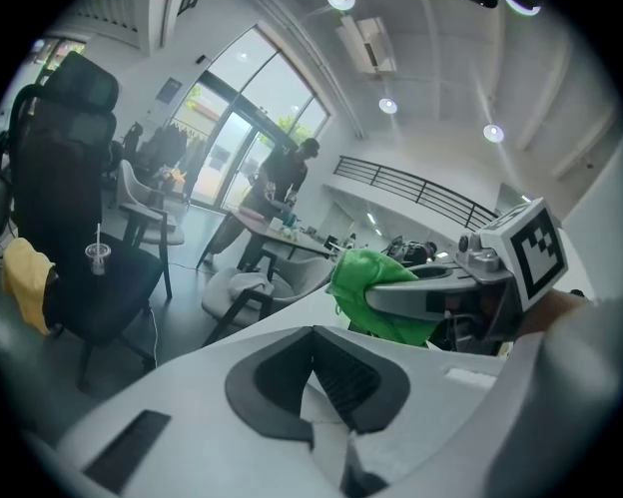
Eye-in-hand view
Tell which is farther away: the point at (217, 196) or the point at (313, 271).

The point at (217, 196).

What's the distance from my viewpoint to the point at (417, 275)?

~0.16 m.

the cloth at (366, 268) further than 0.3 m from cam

No.

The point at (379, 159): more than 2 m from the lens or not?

Yes.

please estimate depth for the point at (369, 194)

~4.28 m.

